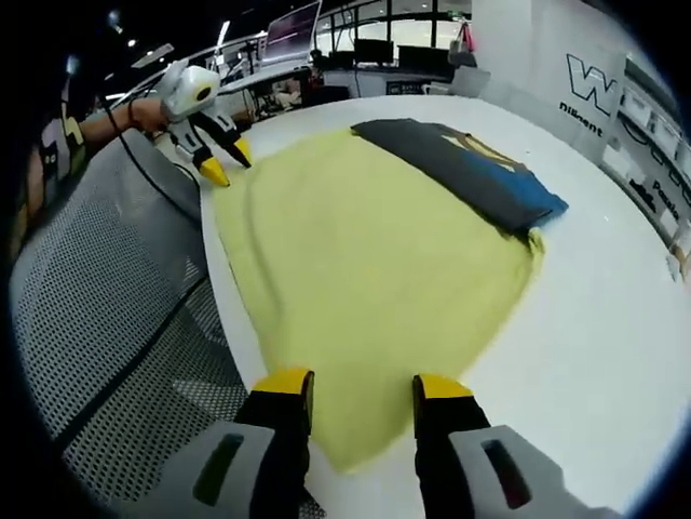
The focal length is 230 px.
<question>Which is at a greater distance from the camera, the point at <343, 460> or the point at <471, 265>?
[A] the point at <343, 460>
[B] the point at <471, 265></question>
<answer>[B] the point at <471, 265></answer>
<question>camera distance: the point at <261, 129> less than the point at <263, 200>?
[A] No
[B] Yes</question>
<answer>[A] No</answer>
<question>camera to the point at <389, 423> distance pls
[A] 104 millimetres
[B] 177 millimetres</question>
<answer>[A] 104 millimetres</answer>
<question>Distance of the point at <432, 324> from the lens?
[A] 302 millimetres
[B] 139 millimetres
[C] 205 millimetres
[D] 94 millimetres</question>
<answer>[B] 139 millimetres</answer>
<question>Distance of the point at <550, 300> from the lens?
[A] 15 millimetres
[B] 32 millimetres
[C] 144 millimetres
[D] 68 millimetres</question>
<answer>[C] 144 millimetres</answer>
